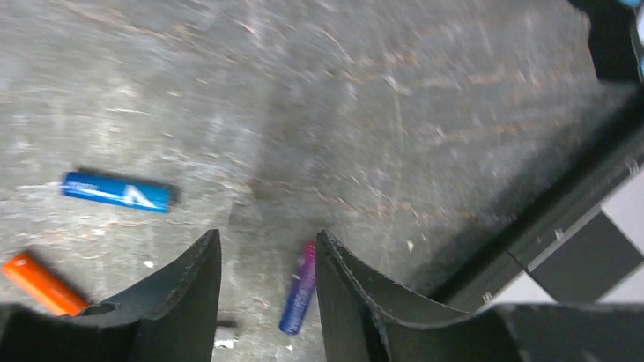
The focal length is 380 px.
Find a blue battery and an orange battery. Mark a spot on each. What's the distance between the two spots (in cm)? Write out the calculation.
Blue battery: at (85, 186), depth ≈ 15.2 cm
Orange battery: at (23, 271), depth ≈ 16.0 cm
Offset in the image plane ≈ 4.7 cm
Depth offset = 16.0 - 15.2 = 0.8 cm
Straight-line distance = √(offset in the image plane² + depth offset²) = √(4.7² + 0.8²) = 4.8 cm
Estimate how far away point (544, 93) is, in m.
0.16
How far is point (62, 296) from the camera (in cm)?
16.5
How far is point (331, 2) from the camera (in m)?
0.14
